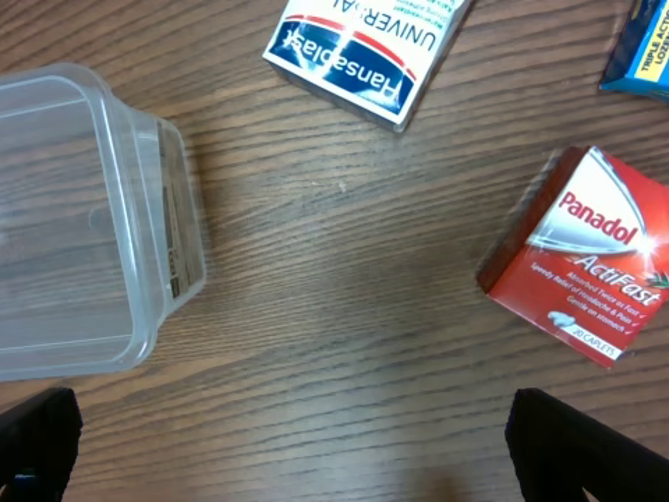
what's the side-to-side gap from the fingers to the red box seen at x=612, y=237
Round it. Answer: right 15cm
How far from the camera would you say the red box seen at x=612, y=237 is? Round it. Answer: ~21cm
